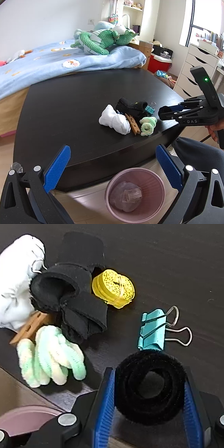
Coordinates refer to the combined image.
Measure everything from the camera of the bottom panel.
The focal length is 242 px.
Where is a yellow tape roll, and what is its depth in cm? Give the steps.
Position in the image: (113, 289)
Endpoints: (106, 303), (120, 274)
Size in pixels = sqrt((120 - 106)**2 + (303 - 274)**2) = 32 px
Real size ~ 2.2 cm
Depth = focal length * real size / size in pixels = 242 * 2.2 / 32 = 16.6 cm
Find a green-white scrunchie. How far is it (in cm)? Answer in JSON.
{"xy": [48, 360], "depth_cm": 12.3}
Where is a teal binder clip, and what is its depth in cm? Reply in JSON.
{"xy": [154, 328], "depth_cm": 15.0}
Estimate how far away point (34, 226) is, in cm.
23.4
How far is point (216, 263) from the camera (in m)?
0.189
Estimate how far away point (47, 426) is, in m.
0.073
